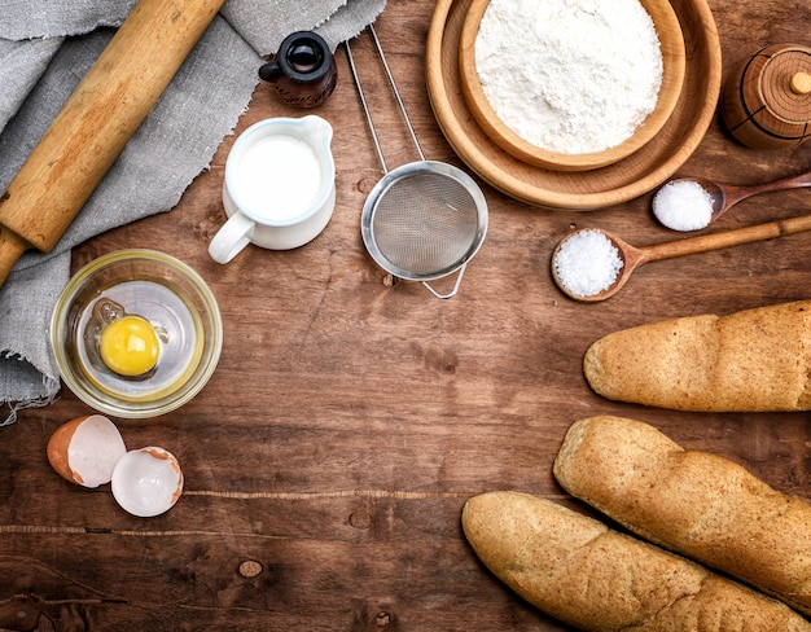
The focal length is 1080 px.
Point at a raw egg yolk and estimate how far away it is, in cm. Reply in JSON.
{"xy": [130, 346], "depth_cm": 64.3}
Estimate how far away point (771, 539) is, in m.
0.65
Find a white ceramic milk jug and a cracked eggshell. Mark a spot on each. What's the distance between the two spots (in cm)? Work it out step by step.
White ceramic milk jug: at (277, 187), depth ≈ 65.1 cm
Cracked eggshell: at (86, 450), depth ≈ 66.0 cm
Offset across the image ≈ 19.9 cm
Depth offset = 66.0 - 65.1 = 0.9 cm
Total distance = sqrt(offset across the image^2 + depth offset^2) = sqrt(19.9^2 + 0.9^2) = 19.9 cm
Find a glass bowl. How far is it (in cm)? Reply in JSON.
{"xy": [163, 317], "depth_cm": 68.0}
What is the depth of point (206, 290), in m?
0.67
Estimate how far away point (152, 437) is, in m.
0.68
